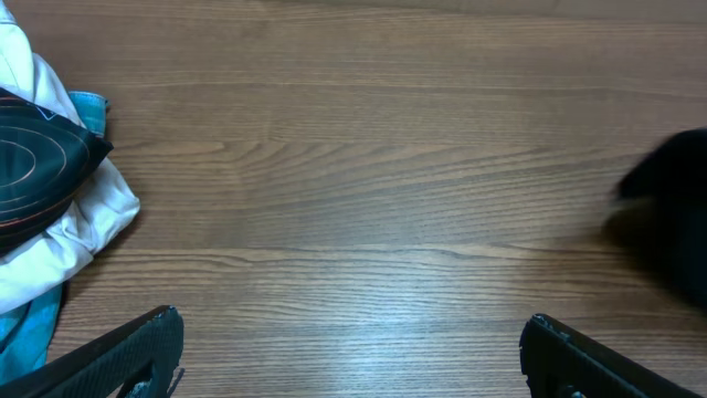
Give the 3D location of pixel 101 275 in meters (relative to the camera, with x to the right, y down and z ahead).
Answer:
(-0.221, 0.066, 0.309)

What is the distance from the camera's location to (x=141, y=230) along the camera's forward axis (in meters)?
0.332

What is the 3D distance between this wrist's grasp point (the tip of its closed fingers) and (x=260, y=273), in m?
0.243

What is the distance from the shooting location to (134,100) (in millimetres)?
406

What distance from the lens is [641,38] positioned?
0.544m

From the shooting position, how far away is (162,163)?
1.211 feet

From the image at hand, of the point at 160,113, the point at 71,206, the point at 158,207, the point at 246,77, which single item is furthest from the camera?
the point at 246,77

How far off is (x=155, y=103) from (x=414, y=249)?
33.1cm

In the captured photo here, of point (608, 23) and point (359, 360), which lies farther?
point (608, 23)

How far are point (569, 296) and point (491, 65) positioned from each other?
31.2 cm

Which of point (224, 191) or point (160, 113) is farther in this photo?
point (160, 113)

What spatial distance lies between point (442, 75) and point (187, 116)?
0.317 meters

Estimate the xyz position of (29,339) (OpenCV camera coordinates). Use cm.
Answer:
(-24.5, 10.5, 26.8)

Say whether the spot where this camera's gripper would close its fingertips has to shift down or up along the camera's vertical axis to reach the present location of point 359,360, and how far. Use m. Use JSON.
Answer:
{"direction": "down", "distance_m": 0.098}

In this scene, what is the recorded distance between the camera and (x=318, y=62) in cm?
46.0

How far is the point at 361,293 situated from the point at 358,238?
0.053 m

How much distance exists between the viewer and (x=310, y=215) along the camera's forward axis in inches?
13.93

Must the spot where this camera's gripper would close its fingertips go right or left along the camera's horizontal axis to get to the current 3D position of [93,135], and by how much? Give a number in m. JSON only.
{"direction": "left", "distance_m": 0.180}

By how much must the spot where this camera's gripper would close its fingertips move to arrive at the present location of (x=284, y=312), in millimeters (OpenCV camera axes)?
(-59, 62, 212)

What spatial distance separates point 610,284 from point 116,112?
54.6 cm

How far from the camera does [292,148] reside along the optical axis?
39.1 centimetres

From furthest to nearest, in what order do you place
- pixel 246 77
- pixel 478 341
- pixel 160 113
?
pixel 246 77 > pixel 160 113 > pixel 478 341

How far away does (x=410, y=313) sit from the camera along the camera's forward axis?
316mm

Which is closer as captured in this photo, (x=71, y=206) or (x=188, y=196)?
(x=71, y=206)

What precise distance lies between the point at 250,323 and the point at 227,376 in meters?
0.042

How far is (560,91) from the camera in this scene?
47.2 centimetres

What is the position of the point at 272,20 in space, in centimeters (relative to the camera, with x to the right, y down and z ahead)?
(-11.4, -24.8, 49.2)
